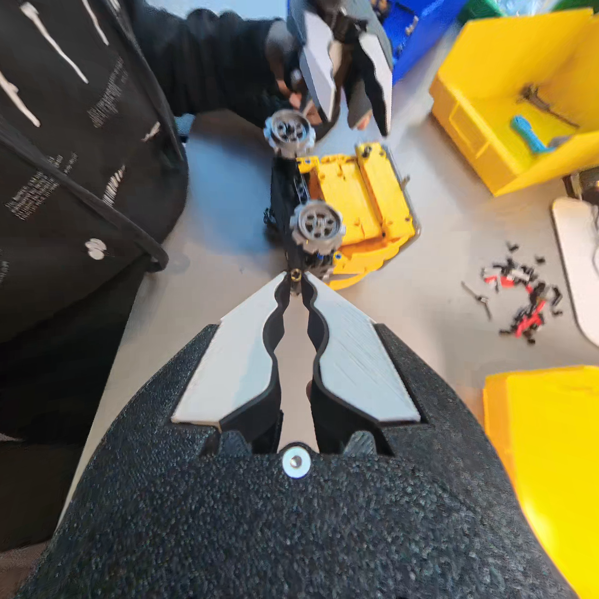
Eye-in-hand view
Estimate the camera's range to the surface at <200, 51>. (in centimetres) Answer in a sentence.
From the lens, the surface at <200, 51> is about 29.7cm away.

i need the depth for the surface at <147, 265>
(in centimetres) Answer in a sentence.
The z-distance from the camera to the surface at <147, 265> is 27.0cm.

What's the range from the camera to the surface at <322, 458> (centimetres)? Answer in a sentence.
From where the picture was taken, the surface at <322, 458> is about 5.2cm away.

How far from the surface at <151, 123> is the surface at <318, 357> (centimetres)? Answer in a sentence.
Measured point to point, the surface at <318, 357> and the surface at <151, 123> are 29.3cm apart.

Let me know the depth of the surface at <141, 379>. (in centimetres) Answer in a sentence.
From the lens, the surface at <141, 379> is about 24.2cm away.

